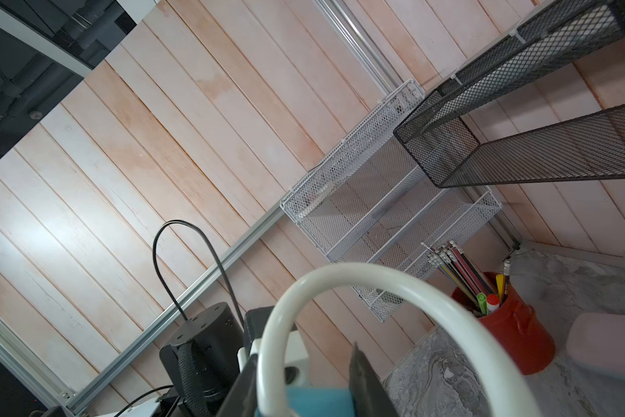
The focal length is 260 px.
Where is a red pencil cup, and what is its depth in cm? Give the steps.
Position in the image: (512, 323)
Opposite edges: (500, 306), (547, 365)
Size in the image = √((547 - 500)² + (365 - 306)²) = 75 px
Physical size ≈ 11.0 cm
Depth = focal length · physical size / size in the image = 260 · 11.0 / 75 = 38.1 cm
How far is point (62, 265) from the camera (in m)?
0.588
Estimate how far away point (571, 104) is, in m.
0.358
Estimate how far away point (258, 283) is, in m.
0.626
